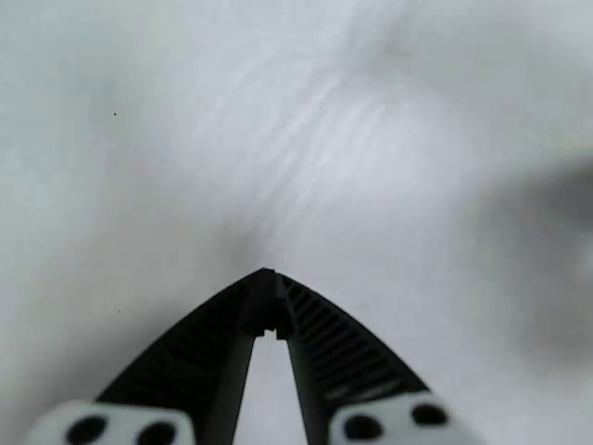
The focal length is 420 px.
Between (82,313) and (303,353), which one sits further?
(82,313)

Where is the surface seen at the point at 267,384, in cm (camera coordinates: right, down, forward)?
(-1.1, 5.9, 15.4)

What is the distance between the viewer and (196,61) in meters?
0.196

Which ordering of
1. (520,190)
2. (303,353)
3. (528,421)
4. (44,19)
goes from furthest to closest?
(44,19), (520,190), (528,421), (303,353)

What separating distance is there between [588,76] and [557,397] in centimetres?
14.2

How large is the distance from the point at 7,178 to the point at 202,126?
8.5 cm

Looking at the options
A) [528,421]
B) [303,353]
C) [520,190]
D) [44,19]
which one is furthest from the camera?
[44,19]

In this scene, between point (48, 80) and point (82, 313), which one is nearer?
point (82, 313)

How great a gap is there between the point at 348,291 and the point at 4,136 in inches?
6.48

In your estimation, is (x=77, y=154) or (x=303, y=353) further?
(x=77, y=154)

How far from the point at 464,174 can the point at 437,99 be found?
3.7 cm

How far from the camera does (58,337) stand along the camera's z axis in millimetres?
160

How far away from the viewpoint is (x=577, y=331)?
0.159 m

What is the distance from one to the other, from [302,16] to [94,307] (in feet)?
0.525

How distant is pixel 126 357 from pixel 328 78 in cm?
14.5

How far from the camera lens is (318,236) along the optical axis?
0.170m

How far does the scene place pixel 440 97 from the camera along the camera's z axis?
0.619 feet

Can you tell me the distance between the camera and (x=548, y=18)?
201mm

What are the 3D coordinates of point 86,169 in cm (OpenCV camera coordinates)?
(-9.0, -2.3, 18.0)

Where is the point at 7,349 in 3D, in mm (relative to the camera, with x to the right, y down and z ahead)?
(-110, 48, 159)

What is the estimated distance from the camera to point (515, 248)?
6.63 inches

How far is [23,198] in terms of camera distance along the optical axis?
17.7cm

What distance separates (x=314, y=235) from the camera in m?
0.171
